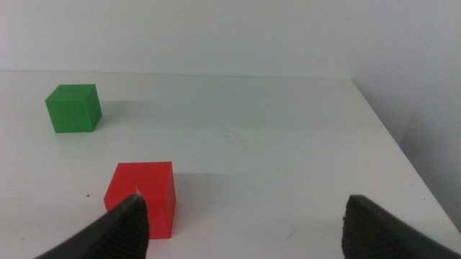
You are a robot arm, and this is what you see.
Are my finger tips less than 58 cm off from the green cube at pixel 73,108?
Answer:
yes
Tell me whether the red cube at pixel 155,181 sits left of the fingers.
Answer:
yes
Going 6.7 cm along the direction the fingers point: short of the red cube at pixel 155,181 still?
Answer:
yes
